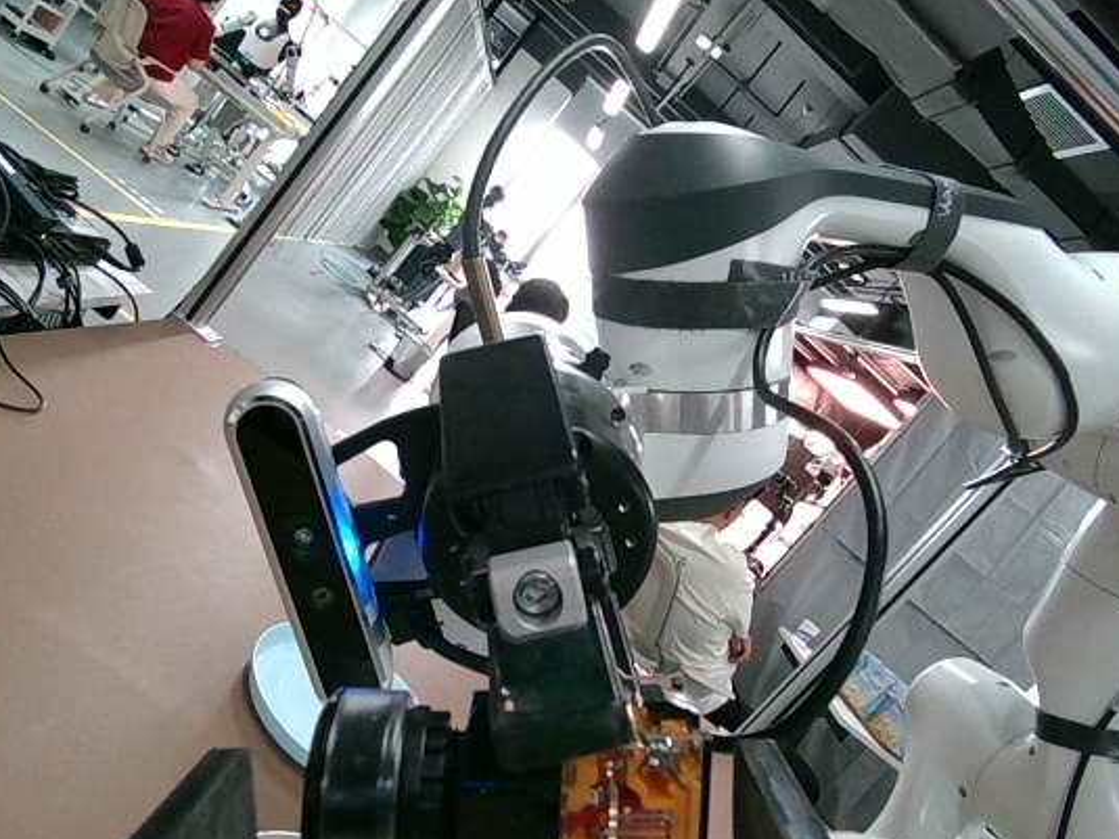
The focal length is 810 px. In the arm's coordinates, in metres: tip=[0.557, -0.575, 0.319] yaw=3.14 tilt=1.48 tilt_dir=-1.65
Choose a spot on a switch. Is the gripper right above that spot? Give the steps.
Switch: at (628, 823)
Spot straight below the gripper: (499, 761)
Error right in the image: about 0.028 m
Error up in the image: about -0.002 m
Image right, in the arm's axes = (cos(yaw), sin(yaw)) = (cos(3.14), sin(3.14)) = (-1.000, 0.002)
Image up, in the arm's axes = (-sin(yaw), cos(yaw)) = (-0.002, -1.000)
Move = error right * image right + error up * image up = 0.028 * (-1.000, 0.002) + (-0.002) * (-0.002, -1.000) = (-0.028, 0.002) m
Target = tip + move = (0.557, -0.575) + (-0.028, 0.002) = (0.529, -0.573) m
Length of the move = sqrt((-0.028)^2 + 0.002^2) = 0.028 m
Lined up (within 0.02 m)? 0.028 >= 0.02, so no
